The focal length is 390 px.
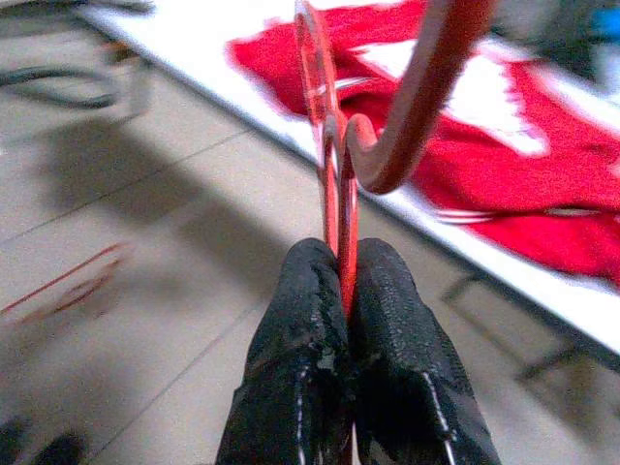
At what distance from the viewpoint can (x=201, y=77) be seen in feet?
1.185

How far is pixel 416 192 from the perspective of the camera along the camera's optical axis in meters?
0.323

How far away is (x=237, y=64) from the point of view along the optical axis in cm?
38.7

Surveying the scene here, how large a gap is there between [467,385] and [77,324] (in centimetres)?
100.7

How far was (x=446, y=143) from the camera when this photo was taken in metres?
0.347

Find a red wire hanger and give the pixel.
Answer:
(432, 70)

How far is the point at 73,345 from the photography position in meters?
0.855

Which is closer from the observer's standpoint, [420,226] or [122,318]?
[420,226]

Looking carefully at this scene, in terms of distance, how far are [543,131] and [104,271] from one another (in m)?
0.972

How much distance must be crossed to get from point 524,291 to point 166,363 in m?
0.798

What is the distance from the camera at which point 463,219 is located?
309 millimetres

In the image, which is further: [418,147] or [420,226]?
[420,226]

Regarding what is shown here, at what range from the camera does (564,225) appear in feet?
1.108

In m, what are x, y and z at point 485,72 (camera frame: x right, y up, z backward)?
(0.221, 0.195, -0.494)

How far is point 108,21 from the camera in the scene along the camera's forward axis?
1.257 ft

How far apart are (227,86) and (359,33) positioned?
0.686ft

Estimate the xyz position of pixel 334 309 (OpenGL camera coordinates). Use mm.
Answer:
(4, -13, -64)
